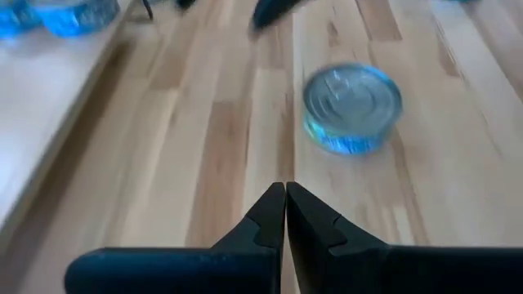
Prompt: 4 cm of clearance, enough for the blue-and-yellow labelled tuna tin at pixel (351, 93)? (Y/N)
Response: N

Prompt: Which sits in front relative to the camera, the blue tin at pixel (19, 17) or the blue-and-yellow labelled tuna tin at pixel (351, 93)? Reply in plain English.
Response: Between the blue tin at pixel (19, 17) and the blue-and-yellow labelled tuna tin at pixel (351, 93), the one closer to the camera is the blue-and-yellow labelled tuna tin.

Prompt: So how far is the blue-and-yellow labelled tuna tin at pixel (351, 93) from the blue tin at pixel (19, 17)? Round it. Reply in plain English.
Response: The straight-line distance between the blue-and-yellow labelled tuna tin at pixel (351, 93) and the blue tin at pixel (19, 17) is 0.37 m.

